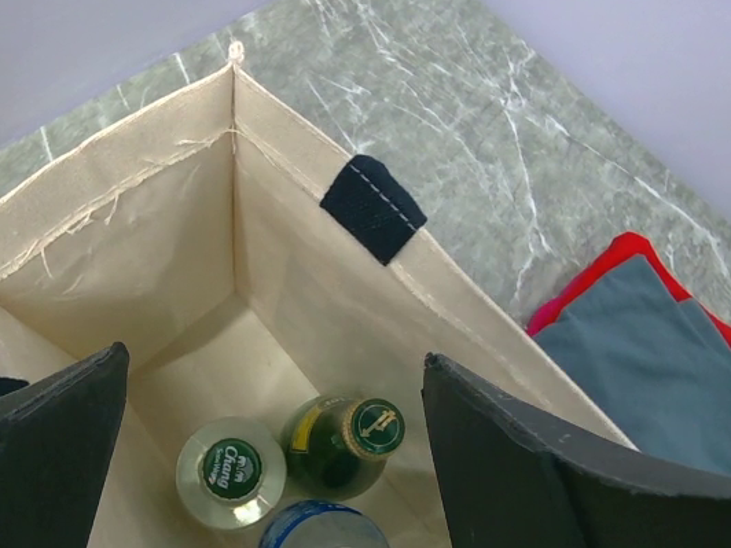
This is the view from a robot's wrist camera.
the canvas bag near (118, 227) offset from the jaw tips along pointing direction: 8.8cm
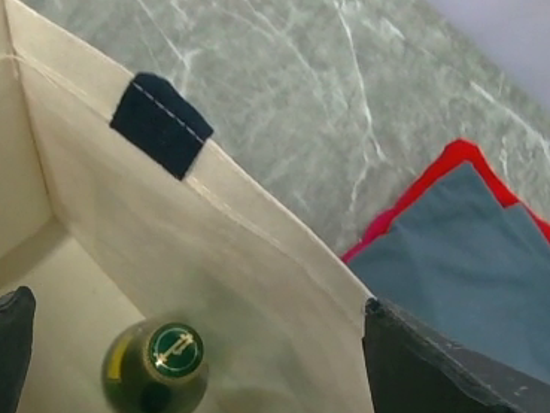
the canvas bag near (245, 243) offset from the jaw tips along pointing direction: 7.6cm
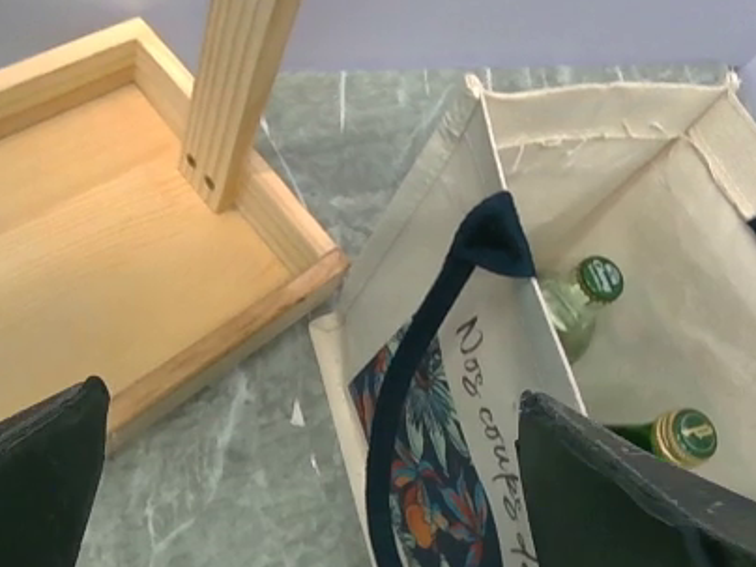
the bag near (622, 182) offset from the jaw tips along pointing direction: 21.6cm
